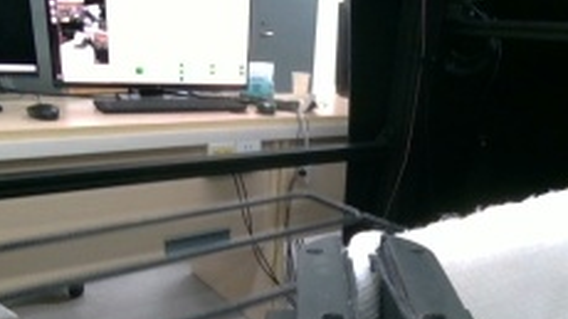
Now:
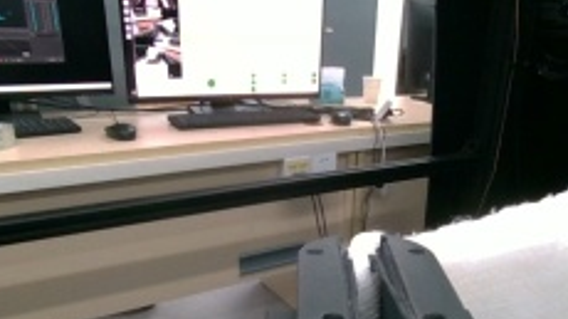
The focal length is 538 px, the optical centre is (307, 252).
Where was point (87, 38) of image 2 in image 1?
[10, 19]
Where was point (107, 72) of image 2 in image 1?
[31, 55]
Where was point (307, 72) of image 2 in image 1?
[235, 65]
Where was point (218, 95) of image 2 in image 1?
[146, 83]
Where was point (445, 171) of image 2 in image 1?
[363, 157]
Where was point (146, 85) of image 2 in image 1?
[72, 69]
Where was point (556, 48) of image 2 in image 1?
[461, 46]
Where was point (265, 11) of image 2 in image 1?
[193, 2]
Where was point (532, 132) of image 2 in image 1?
[440, 123]
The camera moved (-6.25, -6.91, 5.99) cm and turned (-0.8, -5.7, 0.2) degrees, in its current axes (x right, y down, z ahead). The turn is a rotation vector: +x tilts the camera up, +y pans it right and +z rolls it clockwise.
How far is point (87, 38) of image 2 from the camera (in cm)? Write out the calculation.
Match in image 1: (10, 19)
Lens distortion: small
With the camera's turn undone = (10, 19) rotated by (0.8, 5.7, -0.2) degrees = (74, 22)
Disparity in y = 22 - 38 = -16 px
Pixels from centre = 22 - 252 = -230 px
Depth = (focal length * move down - pixels from centre * move ahead) / disparity = (538 * (-6.91) - (-230) * 5.99) / (-16) = (-3717.58 - (-1377.7)) / (-16) = -2339.88 / (-16) = 146.2 cm
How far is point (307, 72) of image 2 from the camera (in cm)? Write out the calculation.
Match in image 1: (235, 65)
Lens distortion: small
With the camera's turn undone = (235, 65) rotated by (0.8, 5.7, -0.2) degrees = (288, 58)
Disparity in x = 288 - 307 = -19 px
Pixels from centre = 288 - 307 = -19 px
Depth = (focal length * move right - pixels from centre * move ahead) / disparity = (538 * (-6.25) - (-19) * 5.99) / (-19) = (-3362.5 - (-113.81)) / (-19) = -3248.69 / (-19) = 171.0 cm
